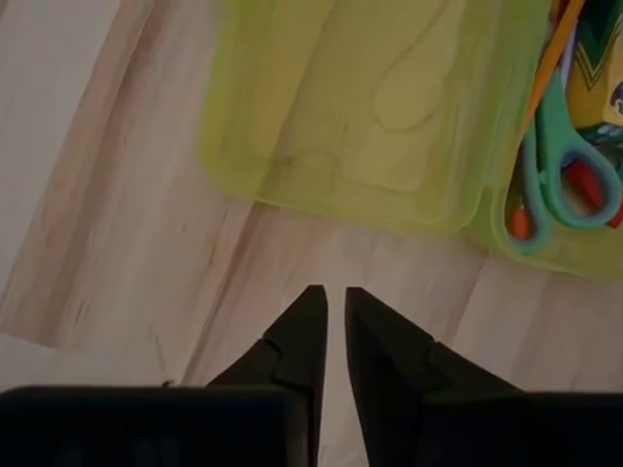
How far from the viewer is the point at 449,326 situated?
0.243 meters

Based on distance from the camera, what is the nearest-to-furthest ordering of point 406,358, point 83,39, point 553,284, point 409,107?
point 406,358 < point 83,39 < point 409,107 < point 553,284

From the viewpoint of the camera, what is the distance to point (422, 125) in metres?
0.232

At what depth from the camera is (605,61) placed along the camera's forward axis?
8.98 inches

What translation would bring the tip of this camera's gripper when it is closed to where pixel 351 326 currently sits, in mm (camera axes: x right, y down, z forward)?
(1, 0, -17)

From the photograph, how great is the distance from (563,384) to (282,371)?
270 mm

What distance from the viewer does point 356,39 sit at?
221 mm

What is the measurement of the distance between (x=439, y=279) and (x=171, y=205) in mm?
151

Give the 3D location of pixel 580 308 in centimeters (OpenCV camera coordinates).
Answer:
(16.8, 4.7, 26.4)

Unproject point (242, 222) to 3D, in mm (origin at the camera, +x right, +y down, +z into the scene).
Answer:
(-35, -6, 212)

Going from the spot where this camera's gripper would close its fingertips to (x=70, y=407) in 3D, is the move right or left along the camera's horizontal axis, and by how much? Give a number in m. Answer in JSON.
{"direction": "left", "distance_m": 0.028}

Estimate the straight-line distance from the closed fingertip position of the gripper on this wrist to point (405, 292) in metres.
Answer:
0.134

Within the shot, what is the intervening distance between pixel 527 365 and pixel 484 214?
113 millimetres

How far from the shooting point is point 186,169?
0.205 m

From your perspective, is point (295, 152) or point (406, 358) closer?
point (406, 358)

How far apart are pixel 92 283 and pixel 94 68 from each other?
10.1 centimetres

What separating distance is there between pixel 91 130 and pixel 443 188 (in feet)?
0.596

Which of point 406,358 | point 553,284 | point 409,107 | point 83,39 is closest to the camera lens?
point 406,358

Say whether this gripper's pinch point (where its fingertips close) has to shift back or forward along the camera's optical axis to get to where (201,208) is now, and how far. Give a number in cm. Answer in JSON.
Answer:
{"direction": "forward", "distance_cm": 9.8}

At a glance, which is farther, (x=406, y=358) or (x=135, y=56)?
(x=135, y=56)

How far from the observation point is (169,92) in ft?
0.662

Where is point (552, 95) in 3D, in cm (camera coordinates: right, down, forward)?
(12.9, -7.4, 22.8)

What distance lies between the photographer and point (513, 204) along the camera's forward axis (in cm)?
23.5

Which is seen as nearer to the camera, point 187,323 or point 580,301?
point 187,323

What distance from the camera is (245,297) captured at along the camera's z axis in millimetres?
215

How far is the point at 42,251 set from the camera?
192mm

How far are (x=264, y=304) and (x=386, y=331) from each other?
0.477 feet
